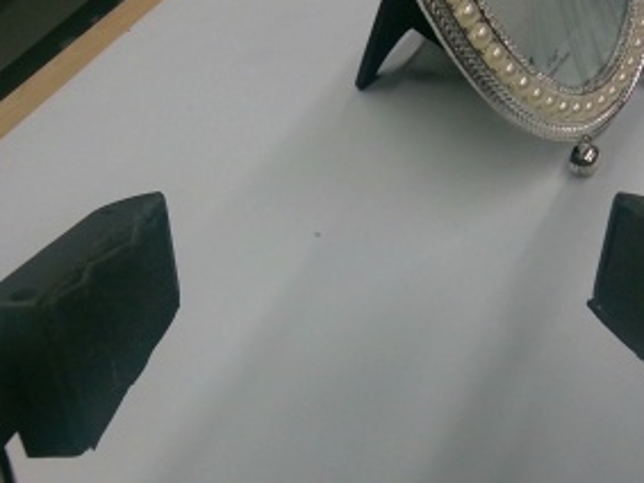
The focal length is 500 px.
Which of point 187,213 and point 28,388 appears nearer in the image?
point 28,388

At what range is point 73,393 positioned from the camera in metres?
0.069

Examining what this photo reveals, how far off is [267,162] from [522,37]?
13.1 cm

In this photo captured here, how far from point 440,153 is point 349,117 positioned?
5.5 centimetres

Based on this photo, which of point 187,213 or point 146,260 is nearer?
point 146,260

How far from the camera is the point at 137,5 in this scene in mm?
429

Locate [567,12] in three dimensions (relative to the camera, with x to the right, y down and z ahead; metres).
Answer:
(0.084, -0.078, 0.161)

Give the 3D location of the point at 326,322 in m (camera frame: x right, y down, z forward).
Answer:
(0.002, 0.030, 0.184)

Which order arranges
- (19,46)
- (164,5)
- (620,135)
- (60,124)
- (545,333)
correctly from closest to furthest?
1. (545,333)
2. (620,135)
3. (60,124)
4. (164,5)
5. (19,46)

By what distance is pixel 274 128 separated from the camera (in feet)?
0.844

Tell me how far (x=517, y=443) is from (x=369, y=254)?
0.281 feet

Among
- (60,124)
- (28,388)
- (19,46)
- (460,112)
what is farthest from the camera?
(19,46)

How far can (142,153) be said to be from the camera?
281 mm

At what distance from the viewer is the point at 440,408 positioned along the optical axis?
0.154 m

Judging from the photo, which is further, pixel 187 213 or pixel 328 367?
pixel 187 213

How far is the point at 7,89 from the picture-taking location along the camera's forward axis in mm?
1526

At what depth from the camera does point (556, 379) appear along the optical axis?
0.147 metres

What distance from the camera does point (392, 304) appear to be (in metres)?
0.179

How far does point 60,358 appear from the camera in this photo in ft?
0.219

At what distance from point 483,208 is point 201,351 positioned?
12.3cm

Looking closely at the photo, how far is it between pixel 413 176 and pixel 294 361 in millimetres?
91

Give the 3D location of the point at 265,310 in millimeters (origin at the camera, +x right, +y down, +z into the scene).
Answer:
(-22, 27, 196)
